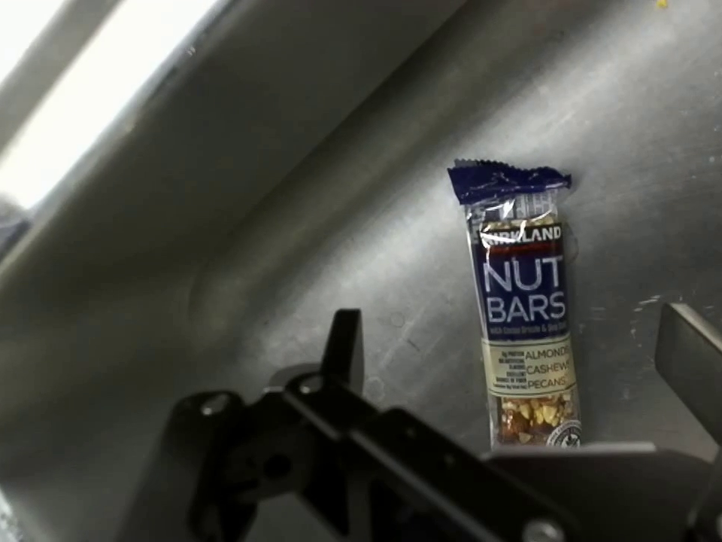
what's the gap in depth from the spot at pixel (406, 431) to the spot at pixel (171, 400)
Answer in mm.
131 mm.
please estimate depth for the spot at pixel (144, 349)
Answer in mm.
218 mm.
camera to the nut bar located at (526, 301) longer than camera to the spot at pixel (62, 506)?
Yes.
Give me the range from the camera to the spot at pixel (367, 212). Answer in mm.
242 mm.
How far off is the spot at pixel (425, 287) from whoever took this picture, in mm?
242 mm.
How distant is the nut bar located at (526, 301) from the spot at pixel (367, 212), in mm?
78 mm.
